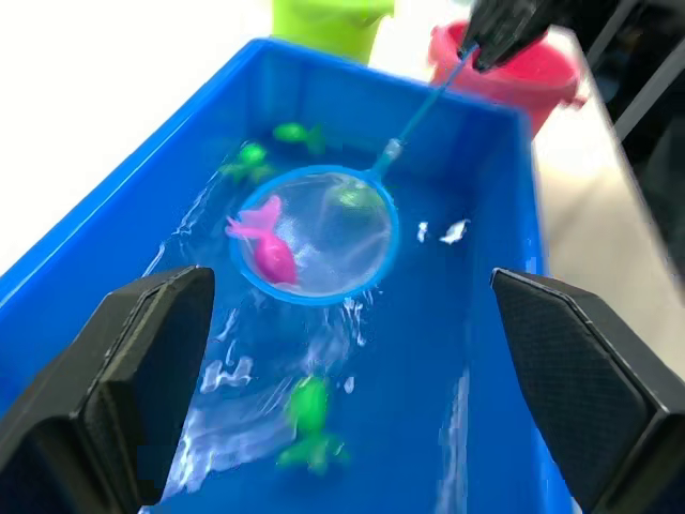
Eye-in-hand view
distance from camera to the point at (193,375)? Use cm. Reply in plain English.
The point at (193,375) appears at a camera distance of 8.7 centimeters.
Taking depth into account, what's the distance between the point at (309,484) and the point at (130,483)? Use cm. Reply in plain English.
Between the point at (309,484) and the point at (130,483), the distance is 11.0 centimeters.
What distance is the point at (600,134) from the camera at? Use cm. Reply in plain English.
The point at (600,134) is at a depth of 43.9 centimeters.
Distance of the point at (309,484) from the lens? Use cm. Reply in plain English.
Measured from the camera, the point at (309,484) is 15.8 centimeters away.
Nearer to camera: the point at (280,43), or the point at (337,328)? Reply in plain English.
Of the point at (280,43) and the point at (337,328), the one in front from the camera's view is the point at (337,328).
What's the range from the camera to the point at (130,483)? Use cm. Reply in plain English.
In camera coordinates, the point at (130,483) has a depth of 6.3 centimeters.
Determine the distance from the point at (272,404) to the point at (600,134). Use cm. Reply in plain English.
From the point at (272,404) to the point at (600,134) it is 44.9 centimeters.
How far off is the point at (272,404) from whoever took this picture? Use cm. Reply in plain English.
The distance from the camera to the point at (272,404) is 17.4 centimeters.
